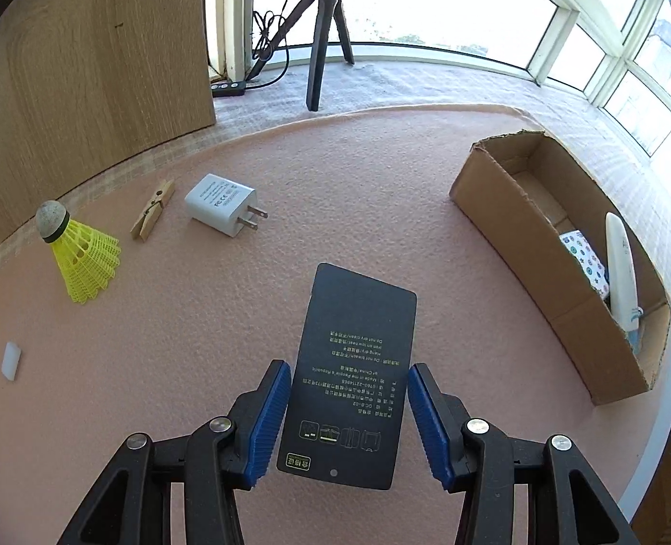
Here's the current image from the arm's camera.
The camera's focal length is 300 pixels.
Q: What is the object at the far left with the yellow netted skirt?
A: A shuttlecock
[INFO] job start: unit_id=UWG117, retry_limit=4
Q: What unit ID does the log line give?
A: UWG117
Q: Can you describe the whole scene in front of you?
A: A round surface with a pinkish covering holds several small items, including a yellow shuttlecock, a clothespin, a white plug-in charger and an open cardboard box with things inside. My two gripper fingers with blue pads are on either side of a flat black object with gold printing. Large windows and the legs of a dark stand are visible in the background.
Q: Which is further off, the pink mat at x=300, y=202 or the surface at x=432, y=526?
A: The pink mat at x=300, y=202
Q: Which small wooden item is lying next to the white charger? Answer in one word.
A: Clothespin
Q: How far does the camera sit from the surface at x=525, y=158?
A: 27.1 cm
